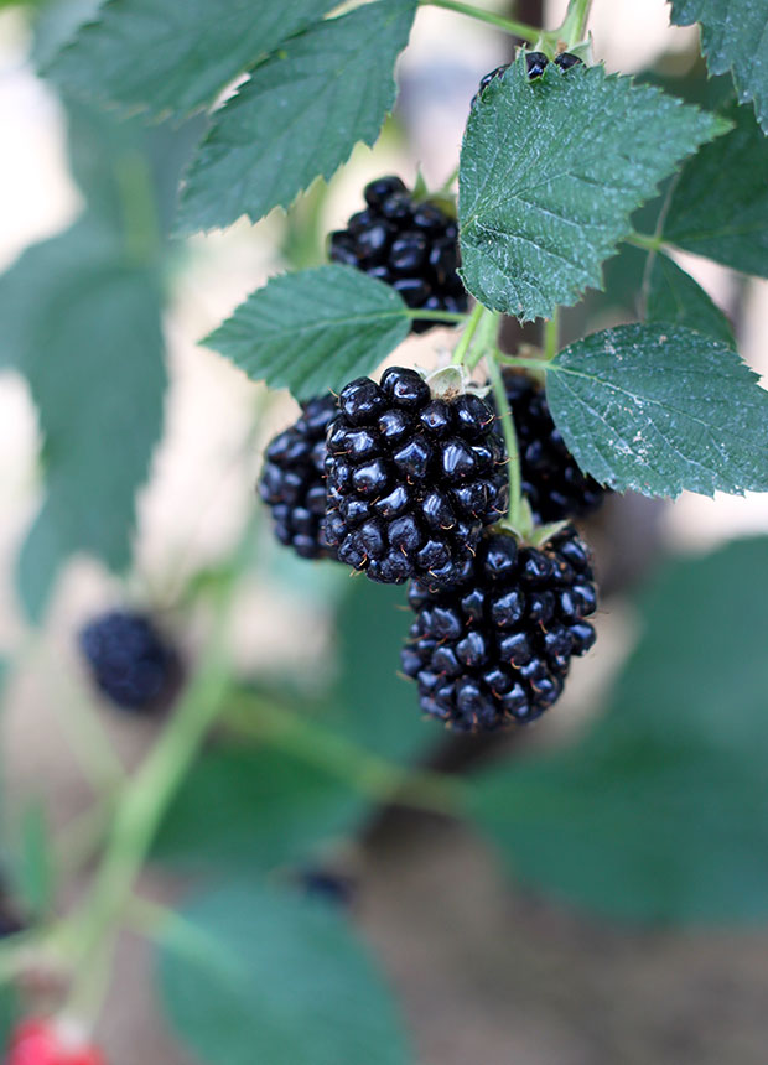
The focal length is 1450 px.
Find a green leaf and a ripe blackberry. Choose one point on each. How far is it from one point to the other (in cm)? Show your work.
Green leaf: pixel (560, 178), depth ≈ 16.2 cm
Ripe blackberry: pixel (413, 478), depth ≈ 17.1 cm
Offset in the image plane ≈ 3.7 cm
Depth offset = 17.1 - 16.2 = 0.9 cm
Total distance = √(offset in the image plane² + depth offset²) = √(3.7² + 0.9²) = 3.8 cm
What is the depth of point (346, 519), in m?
0.172
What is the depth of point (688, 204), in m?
0.198
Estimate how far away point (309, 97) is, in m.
0.195
